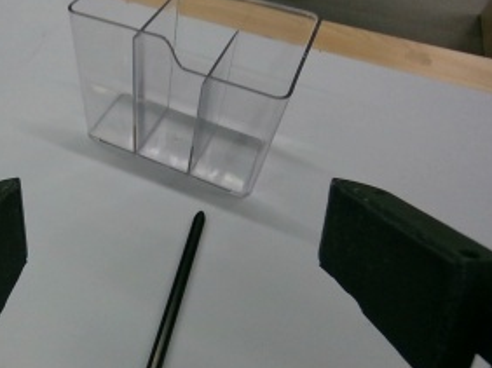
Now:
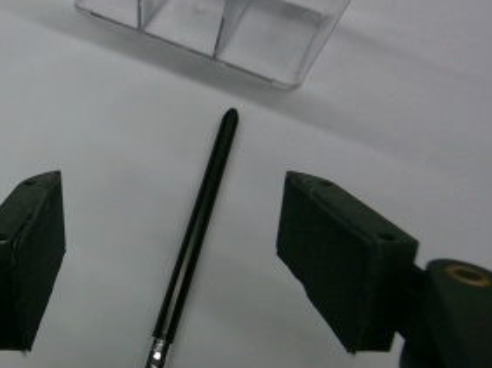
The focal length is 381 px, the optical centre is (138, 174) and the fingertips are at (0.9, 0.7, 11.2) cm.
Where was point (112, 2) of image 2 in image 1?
[115, 131]
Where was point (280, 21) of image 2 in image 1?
[234, 146]
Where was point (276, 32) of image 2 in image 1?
[232, 154]
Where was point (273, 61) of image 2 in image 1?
[230, 176]
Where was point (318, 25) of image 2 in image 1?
[259, 148]
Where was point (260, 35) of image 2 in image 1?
[221, 157]
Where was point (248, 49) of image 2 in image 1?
[212, 167]
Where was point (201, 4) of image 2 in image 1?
[178, 133]
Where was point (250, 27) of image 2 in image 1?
[214, 150]
